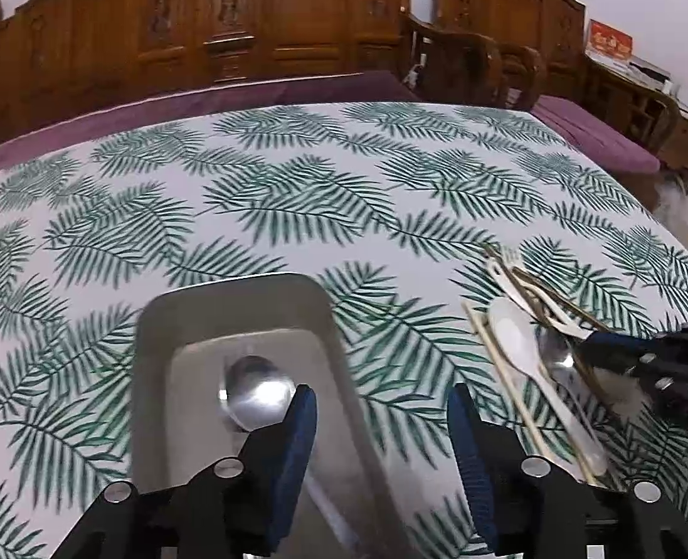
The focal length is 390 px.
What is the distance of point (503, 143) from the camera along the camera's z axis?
0.56 meters

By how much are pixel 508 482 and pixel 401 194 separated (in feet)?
1.25

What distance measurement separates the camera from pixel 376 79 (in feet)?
3.67

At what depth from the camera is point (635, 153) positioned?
3.012 feet

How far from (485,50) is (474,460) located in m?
0.87

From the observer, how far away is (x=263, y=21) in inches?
40.05

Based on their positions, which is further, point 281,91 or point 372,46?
point 372,46

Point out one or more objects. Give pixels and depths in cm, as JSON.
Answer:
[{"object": "steel spoon", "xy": [256, 393], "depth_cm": 21.9}, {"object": "grey metal tray", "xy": [158, 311], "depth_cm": 22.8}]

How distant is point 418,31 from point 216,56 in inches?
24.96

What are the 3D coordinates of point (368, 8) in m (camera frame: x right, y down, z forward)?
(0.056, -0.909, 1.059)

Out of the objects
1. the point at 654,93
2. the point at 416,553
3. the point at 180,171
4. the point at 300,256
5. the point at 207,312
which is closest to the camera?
the point at 416,553

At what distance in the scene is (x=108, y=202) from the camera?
401 mm

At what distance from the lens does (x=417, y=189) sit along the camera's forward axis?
0.43 meters

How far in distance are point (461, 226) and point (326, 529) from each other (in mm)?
310

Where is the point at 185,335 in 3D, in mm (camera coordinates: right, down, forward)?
(-112, 38, 254)

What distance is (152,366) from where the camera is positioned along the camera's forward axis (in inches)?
8.76

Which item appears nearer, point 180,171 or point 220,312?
point 220,312

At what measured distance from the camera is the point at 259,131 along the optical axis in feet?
1.75
